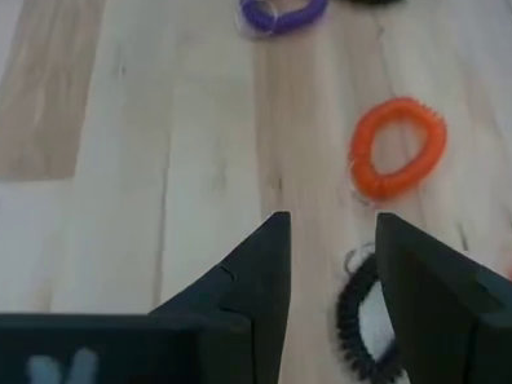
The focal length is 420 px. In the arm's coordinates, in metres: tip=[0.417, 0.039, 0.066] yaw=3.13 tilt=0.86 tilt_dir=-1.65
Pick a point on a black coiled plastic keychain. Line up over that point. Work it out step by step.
Black coiled plastic keychain: pixel (360, 314)
Where the gripper would land: (304, 288)
Gap right in the image: about 0.022 m
Gap up in the image: about -0.010 m
Image right, in the arm's axes = (cos(yaw), sin(yaw)) = (cos(3.13), sin(3.13)) = (-1.000, 0.012)
Image up, in the arm's axes = (-sin(yaw), cos(yaw)) = (-0.012, -1.000)
Move = gap right * image right + gap up * image up = 0.022 * (-1.000, 0.012) + (-0.010) * (-0.012, -1.000) = (-0.022, 0.010) m
New position = tip + move = (0.417, 0.039) + (-0.022, 0.010) = (0.395, 0.049) m
Distance to move = sqrt((-0.022)^2 + 0.010^2) = 0.024 m
Lined up before moving (within 0.02 m)? 0.024 >= 0.02, so no
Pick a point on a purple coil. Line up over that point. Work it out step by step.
Purple coil: pixel (282, 0)
Where the gripper would land: (304, 288)
Gap right in the image: about -0.013 m
Gap up in the image: about 0.172 m
Image right, in the arm's axes = (cos(yaw), sin(yaw)) = (cos(3.13), sin(3.13)) = (-1.000, 0.012)
Image up, in the arm's axes = (-sin(yaw), cos(yaw)) = (-0.012, -1.000)
Move = gap right * image right + gap up * image up = -0.013 * (-1.000, 0.012) + 0.172 * (-0.012, -1.000) = (0.011, -0.172) m
New position = tip + move = (0.417, 0.039) + (0.011, -0.172) = (0.428, -0.133) m
Distance to move = sqrt(0.011^2 + (-0.172)^2) = 0.172 m
Lined up before moving (within 0.02 m)? 0.172 >= 0.02, so no
